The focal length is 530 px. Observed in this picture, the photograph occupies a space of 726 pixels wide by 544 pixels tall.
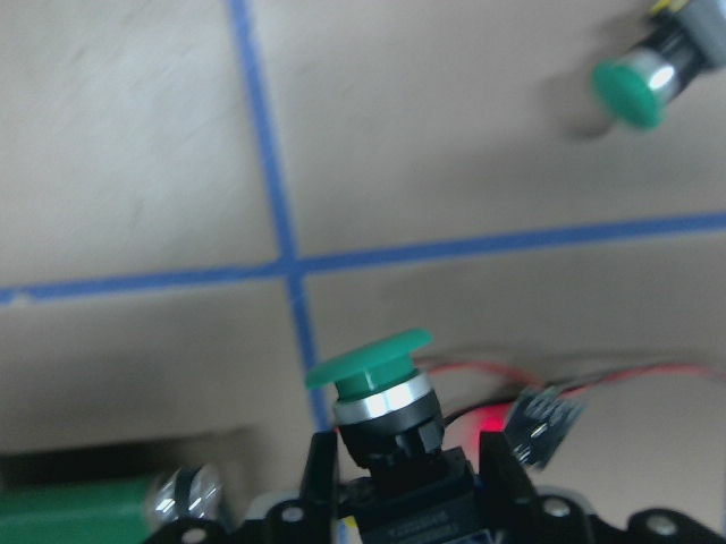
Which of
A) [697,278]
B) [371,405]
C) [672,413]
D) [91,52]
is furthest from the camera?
[672,413]

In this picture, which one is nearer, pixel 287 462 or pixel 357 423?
pixel 357 423

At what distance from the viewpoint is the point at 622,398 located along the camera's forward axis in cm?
29.7

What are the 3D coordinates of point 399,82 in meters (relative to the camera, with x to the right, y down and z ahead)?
(0.016, -0.092, 0.253)

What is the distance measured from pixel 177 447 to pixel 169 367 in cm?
5.2

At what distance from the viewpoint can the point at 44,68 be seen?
0.257 m

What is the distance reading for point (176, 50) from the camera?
0.827 ft

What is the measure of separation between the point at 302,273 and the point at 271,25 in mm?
123

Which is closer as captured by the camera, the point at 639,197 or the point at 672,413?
the point at 639,197

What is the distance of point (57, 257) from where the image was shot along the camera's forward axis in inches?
11.23

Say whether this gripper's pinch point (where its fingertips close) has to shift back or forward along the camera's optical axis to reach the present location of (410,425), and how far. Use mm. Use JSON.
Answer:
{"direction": "back", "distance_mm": 19}

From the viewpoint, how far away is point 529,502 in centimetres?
11.5

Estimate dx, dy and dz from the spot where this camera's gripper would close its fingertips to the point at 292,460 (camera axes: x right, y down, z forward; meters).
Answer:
(-0.057, 0.055, 0.157)

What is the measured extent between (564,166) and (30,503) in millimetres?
311

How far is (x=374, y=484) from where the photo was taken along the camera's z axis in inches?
5.53

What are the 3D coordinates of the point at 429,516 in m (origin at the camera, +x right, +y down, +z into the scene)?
(0.016, 0.061, 0.131)

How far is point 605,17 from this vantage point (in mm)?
242

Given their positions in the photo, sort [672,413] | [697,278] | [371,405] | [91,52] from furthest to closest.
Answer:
[672,413], [697,278], [91,52], [371,405]

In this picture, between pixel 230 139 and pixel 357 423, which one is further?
pixel 230 139

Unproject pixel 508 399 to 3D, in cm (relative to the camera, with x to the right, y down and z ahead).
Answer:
(8.1, 7.2, 30.0)

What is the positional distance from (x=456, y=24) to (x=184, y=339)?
217 millimetres

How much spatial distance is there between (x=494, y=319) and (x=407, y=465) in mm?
159

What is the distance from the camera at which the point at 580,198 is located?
266mm

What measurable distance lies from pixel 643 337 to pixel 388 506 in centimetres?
21.2

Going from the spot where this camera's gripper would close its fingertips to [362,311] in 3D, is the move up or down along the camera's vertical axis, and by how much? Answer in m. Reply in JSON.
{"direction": "up", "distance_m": 0.037}

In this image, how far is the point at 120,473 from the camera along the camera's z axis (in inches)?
12.67

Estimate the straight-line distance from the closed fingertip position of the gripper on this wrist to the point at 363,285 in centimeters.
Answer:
13.4
